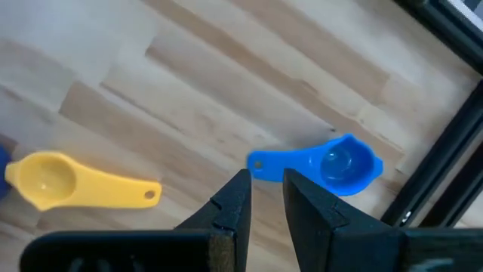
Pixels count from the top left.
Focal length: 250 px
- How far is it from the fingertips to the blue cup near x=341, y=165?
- 18.3 centimeters
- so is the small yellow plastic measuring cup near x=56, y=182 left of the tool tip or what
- yes
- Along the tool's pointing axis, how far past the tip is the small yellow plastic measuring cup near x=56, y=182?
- 11.3 centimeters
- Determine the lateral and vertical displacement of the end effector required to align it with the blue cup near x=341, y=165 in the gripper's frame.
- 9.3 centimeters right, then 6.7 centimeters down
